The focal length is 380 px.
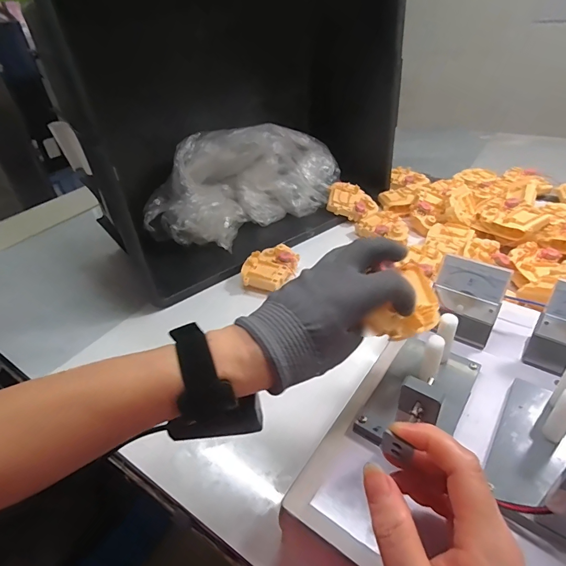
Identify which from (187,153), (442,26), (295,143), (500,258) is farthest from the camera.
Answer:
(442,26)

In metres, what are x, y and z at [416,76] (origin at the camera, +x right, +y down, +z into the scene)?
(0.794, -1.235, 2.262)

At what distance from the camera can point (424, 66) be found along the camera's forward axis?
2.215m

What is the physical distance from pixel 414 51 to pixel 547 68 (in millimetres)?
690

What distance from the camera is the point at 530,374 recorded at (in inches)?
13.82

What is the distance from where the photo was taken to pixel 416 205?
2.223 feet

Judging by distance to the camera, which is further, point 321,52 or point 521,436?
point 321,52

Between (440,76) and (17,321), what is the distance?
8.077 ft

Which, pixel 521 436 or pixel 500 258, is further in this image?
pixel 500 258

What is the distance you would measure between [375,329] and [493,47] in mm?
2426

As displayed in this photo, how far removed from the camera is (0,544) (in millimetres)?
533

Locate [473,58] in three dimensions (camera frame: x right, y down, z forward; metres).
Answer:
(1.067, -1.257, 2.121)

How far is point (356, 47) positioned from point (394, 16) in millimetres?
78

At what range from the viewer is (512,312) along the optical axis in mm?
416

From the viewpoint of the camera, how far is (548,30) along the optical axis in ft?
6.197

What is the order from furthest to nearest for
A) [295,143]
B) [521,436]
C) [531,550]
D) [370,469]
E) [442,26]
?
[442,26]
[295,143]
[521,436]
[531,550]
[370,469]

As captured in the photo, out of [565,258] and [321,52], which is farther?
[321,52]

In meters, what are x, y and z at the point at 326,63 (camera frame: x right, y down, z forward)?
(0.087, -0.441, 0.760)

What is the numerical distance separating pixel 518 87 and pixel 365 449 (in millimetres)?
2496

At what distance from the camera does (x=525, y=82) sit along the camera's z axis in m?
2.075

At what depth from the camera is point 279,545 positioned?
31.5cm

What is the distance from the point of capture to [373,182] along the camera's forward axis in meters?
0.759

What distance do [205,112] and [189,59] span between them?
9.2 centimetres
